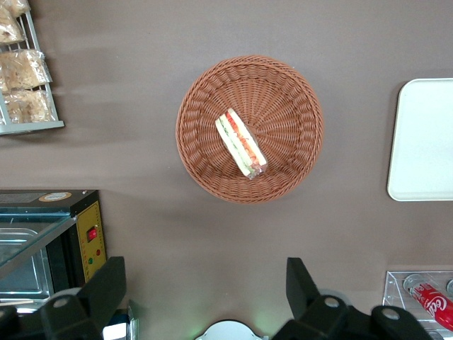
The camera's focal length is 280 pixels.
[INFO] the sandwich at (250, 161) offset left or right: 5.5 cm right
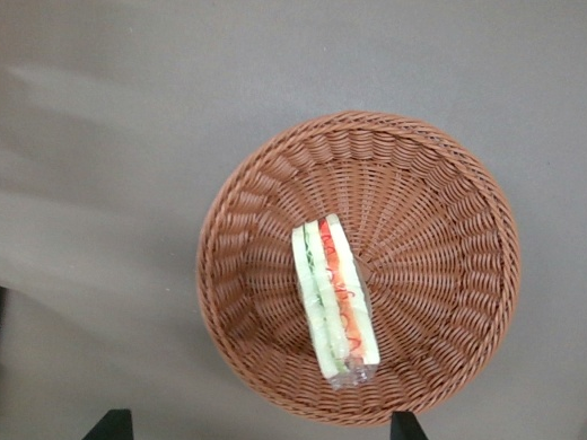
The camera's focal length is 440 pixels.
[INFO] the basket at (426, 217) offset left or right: 13.8 cm right
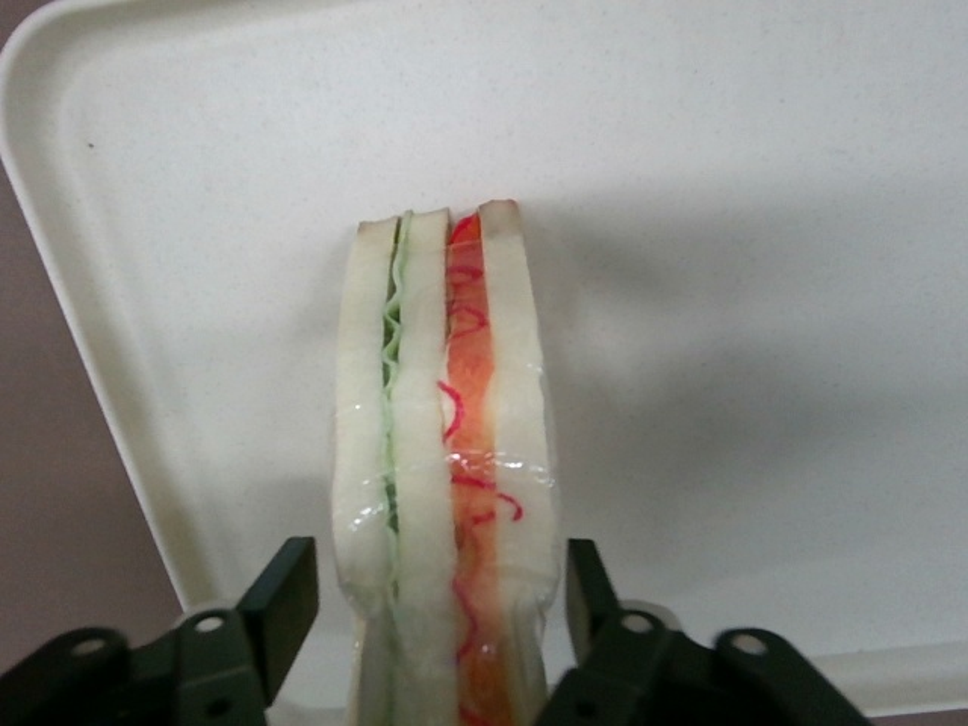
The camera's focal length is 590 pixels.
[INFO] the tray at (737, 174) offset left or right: 8.3 cm right
